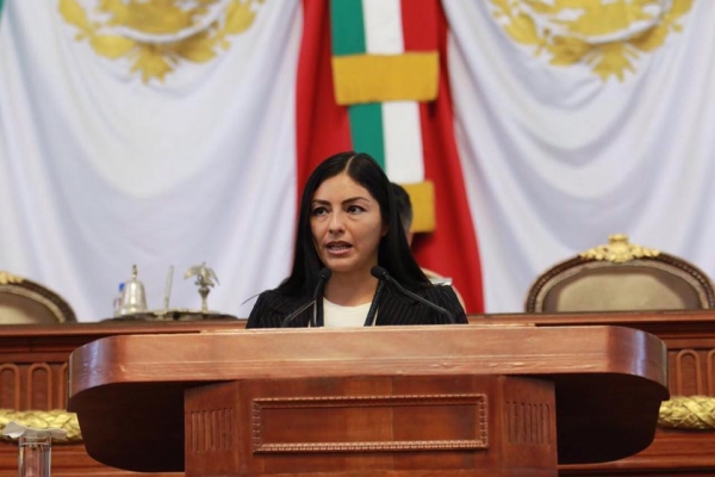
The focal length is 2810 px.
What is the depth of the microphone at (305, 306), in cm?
570.0
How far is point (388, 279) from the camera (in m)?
5.669
